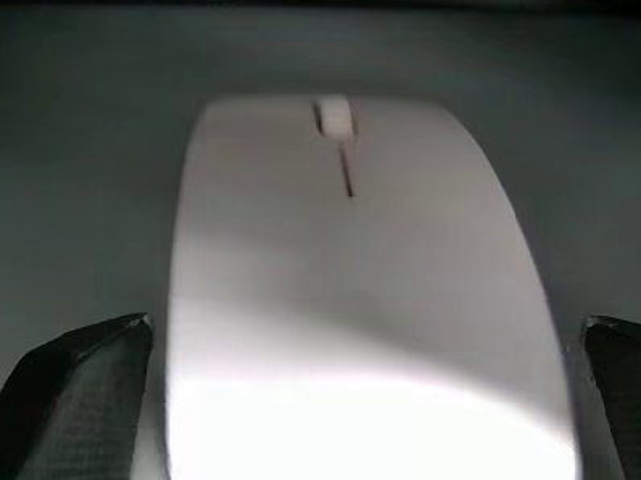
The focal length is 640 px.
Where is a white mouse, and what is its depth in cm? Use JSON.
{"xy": [371, 427], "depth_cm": 7.6}
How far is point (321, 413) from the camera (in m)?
0.077
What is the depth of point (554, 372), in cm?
8.6
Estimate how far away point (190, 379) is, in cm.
8.3
